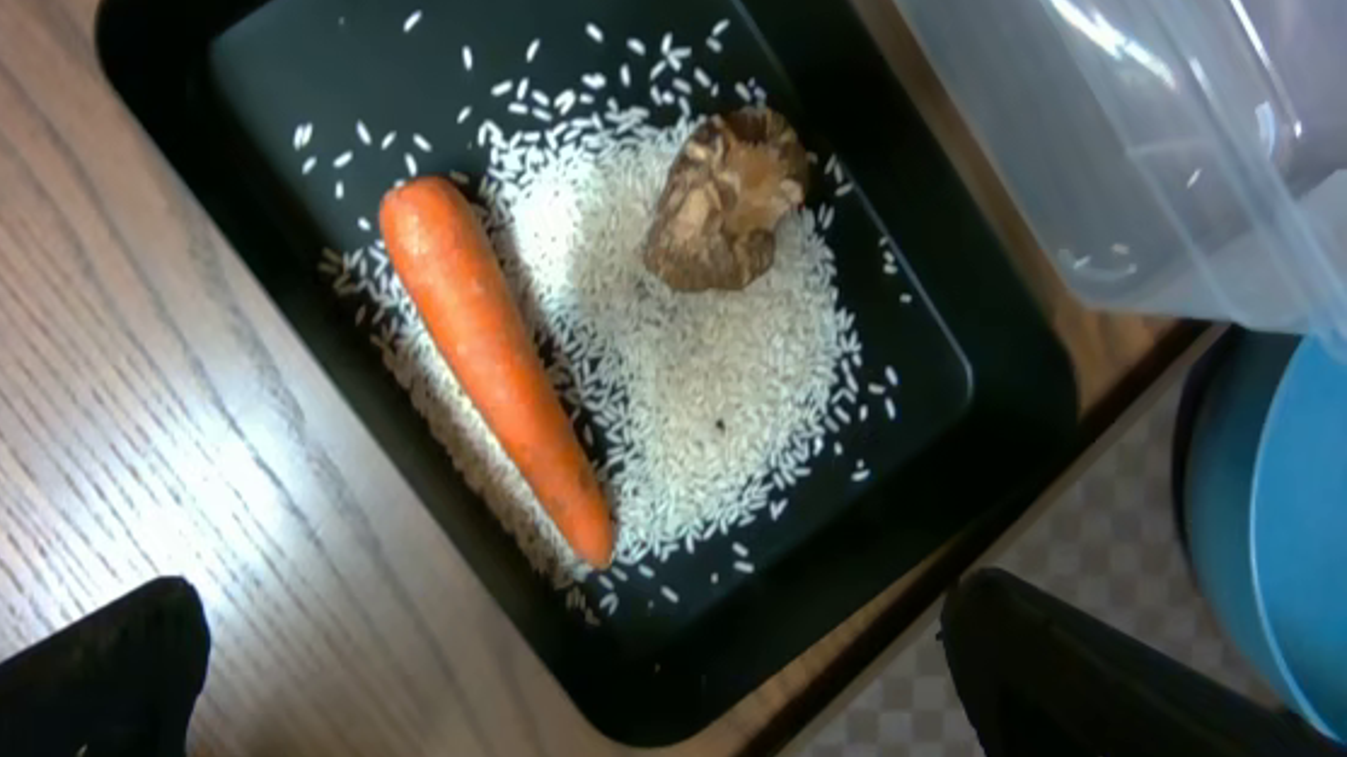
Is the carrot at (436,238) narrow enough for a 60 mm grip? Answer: Yes
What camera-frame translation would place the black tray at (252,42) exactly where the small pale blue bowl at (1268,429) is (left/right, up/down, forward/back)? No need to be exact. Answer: Right 323 mm, down 122 mm, forward 3 mm
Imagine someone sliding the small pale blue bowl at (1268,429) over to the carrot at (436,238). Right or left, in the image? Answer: Left
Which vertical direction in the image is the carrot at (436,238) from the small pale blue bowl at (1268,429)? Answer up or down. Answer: Up
